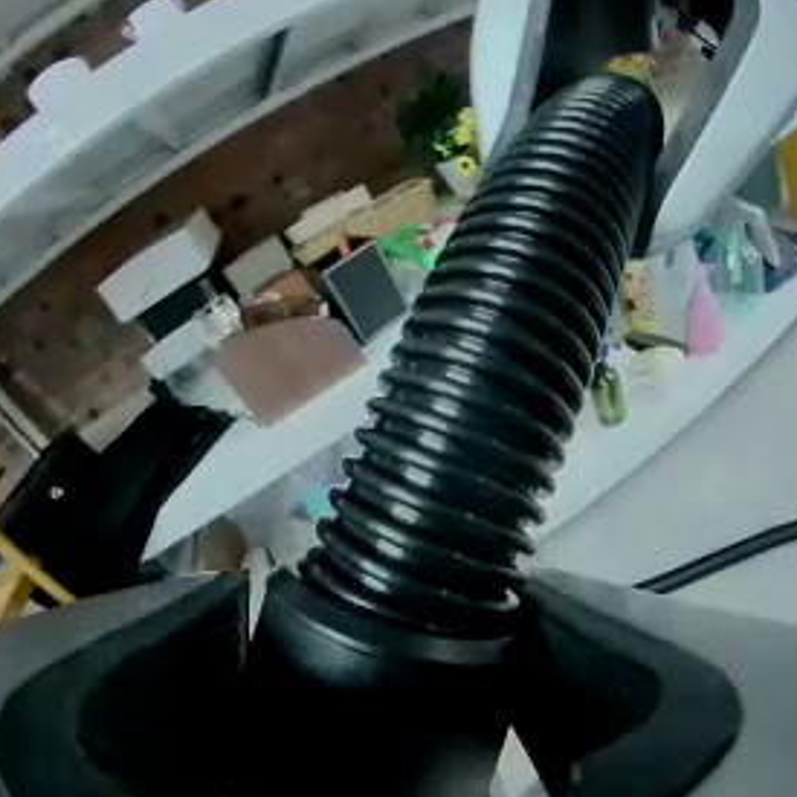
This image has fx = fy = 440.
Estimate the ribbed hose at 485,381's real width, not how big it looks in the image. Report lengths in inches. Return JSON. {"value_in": 1.7}
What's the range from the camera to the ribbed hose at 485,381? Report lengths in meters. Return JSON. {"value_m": 0.087}
